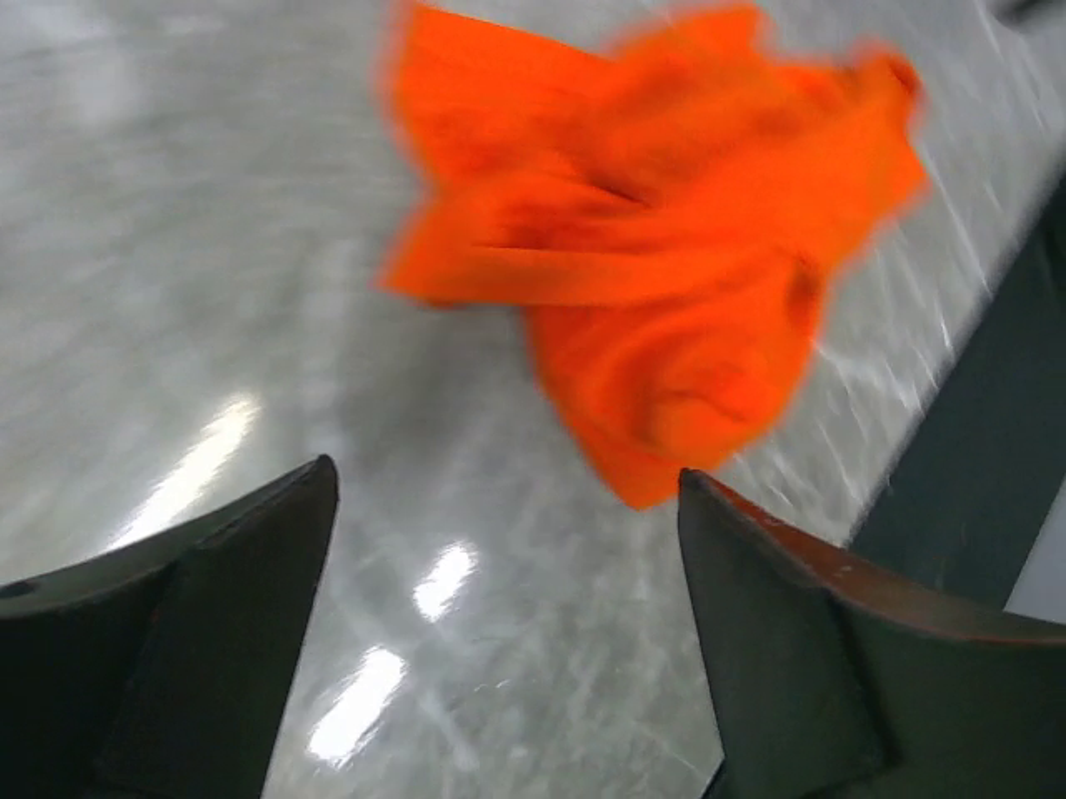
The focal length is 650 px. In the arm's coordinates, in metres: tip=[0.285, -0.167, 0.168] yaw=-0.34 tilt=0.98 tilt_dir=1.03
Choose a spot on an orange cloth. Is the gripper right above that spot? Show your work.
Orange cloth: pixel (668, 195)
Where the gripper would land: (422, 462)
Gap right in the image ≈ 0.089 m
Gap up in the image ≈ 0.111 m
Image right, in the arm's axes = (cos(yaw), sin(yaw)) = (cos(-0.34), sin(-0.34)) = (0.943, -0.333)
Image up, in the arm's axes = (-sin(yaw), cos(yaw)) = (0.333, 0.943)
Move = gap right × image right + gap up × image up = 0.089 × (0.943, -0.333) + 0.111 × (0.333, 0.943) = (0.121, 0.075) m
Target = tip + move = (0.285, -0.167) + (0.121, 0.075) = (0.406, -0.092) m
Distance to move = √(0.121² + 0.075²) = 0.142 m
Lined up (within 0.02 m)? 0.142 ≥ 0.02, so no
